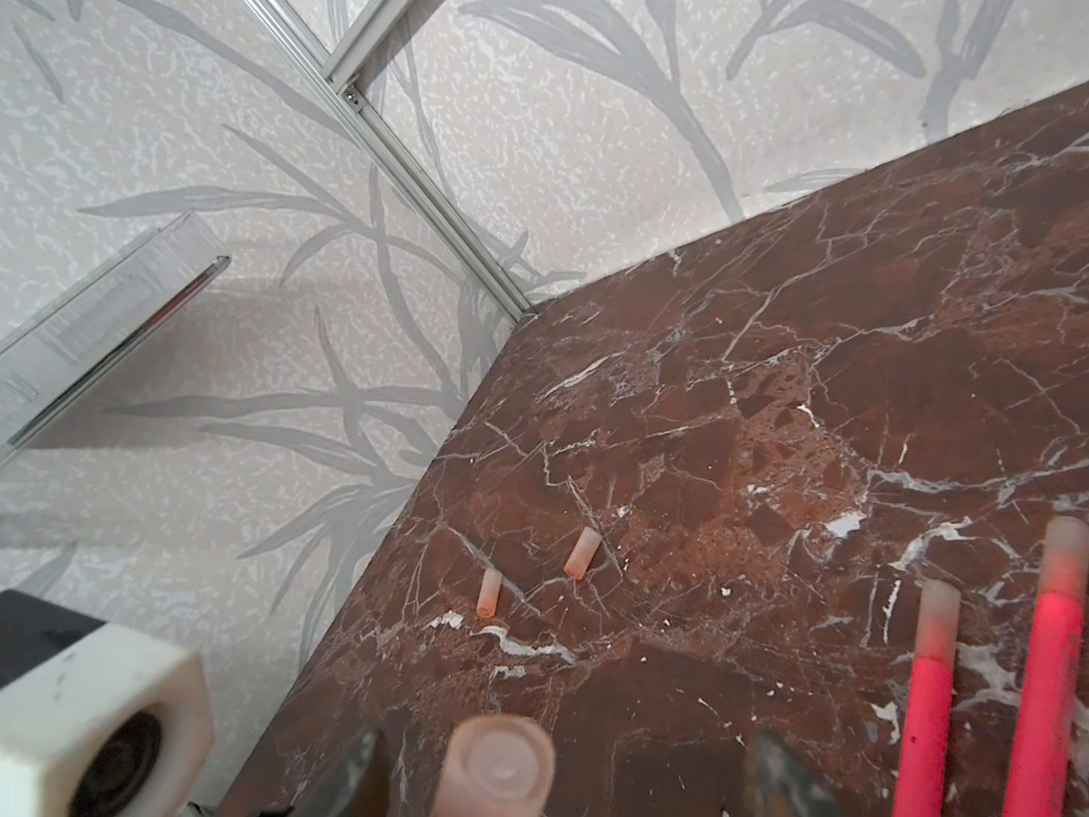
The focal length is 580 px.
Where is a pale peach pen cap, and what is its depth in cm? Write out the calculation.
Pixel: (939, 599)
Endpoints: (933, 659), (942, 581)
Apparent size = √((942 - 933)² + (659 - 581)²) = 79 px
Physical size ≈ 3.3 cm
Depth = focal length · physical size / apparent size = 580 · 3.3 / 79 = 24.2 cm
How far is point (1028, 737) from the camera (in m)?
0.217
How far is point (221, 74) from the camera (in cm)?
70.7
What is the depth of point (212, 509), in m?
0.660
